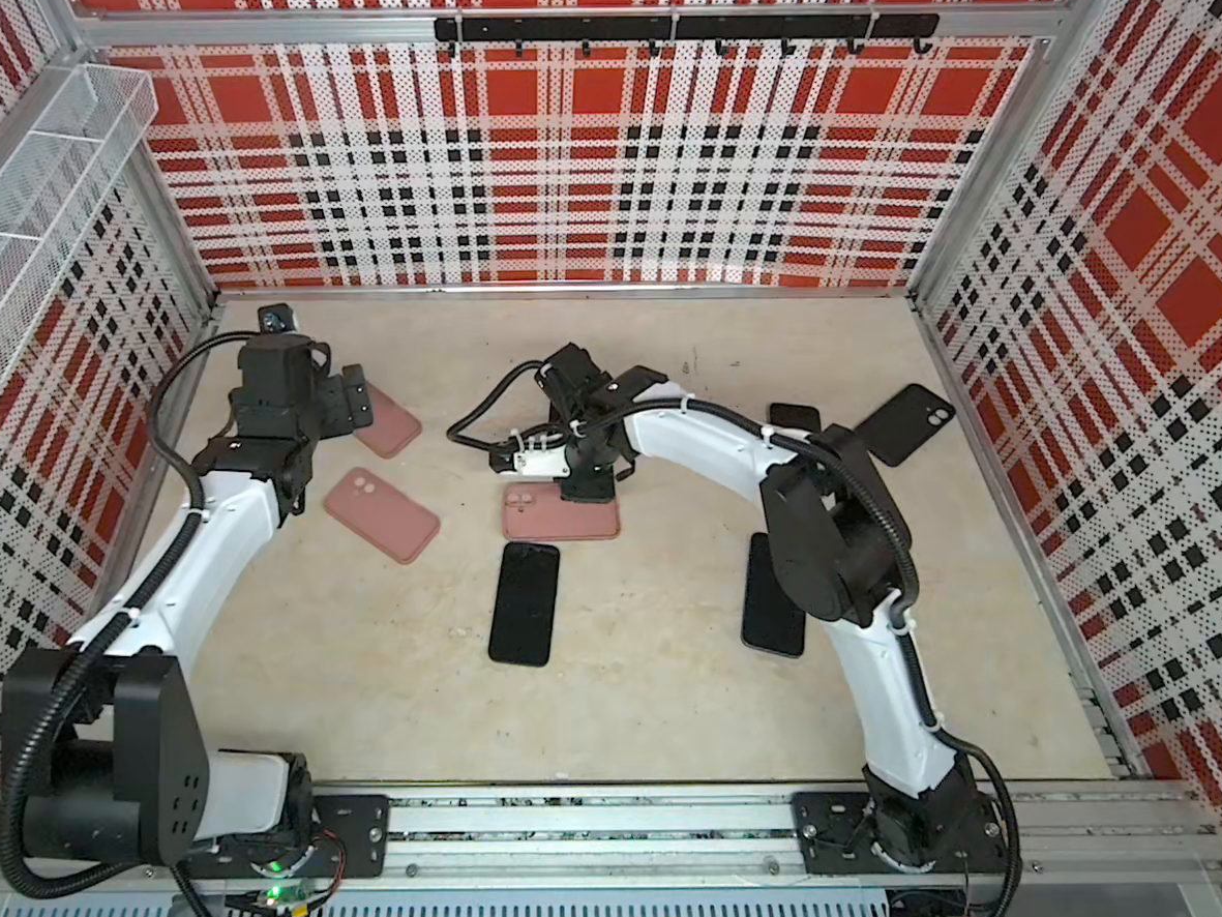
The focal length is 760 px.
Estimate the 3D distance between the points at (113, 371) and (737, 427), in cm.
83.8
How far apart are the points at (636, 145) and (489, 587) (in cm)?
63.9
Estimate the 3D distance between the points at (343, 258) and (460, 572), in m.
0.574
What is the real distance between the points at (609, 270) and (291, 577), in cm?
68.7
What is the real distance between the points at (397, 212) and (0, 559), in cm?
67.8
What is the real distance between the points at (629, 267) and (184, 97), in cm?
70.5
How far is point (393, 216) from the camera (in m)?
1.178
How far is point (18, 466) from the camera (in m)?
0.832
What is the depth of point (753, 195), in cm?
115.7
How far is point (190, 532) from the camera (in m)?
0.528
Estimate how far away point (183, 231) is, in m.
1.162
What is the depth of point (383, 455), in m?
1.042
